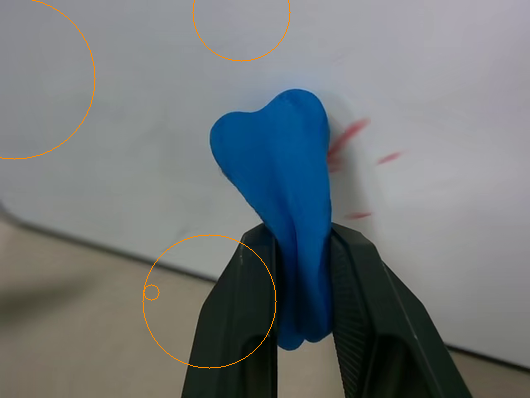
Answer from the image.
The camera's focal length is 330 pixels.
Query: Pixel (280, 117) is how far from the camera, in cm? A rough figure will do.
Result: Roughly 9 centimetres
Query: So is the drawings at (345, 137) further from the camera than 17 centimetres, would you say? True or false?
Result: False
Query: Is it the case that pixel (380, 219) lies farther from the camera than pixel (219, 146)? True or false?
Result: True
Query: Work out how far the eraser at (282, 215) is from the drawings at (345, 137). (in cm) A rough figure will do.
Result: Roughly 4 centimetres
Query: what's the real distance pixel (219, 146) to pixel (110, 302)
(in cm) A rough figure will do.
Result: Roughly 12 centimetres
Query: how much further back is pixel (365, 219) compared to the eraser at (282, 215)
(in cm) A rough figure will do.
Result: Roughly 4 centimetres
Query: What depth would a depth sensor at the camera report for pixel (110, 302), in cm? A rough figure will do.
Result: Roughly 16 centimetres
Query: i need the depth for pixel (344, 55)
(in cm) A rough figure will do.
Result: Roughly 9 centimetres
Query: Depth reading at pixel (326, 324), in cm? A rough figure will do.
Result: Roughly 8 centimetres
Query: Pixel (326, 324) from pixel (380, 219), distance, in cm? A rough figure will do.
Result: Roughly 6 centimetres
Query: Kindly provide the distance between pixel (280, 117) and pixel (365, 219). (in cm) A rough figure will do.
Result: Roughly 6 centimetres
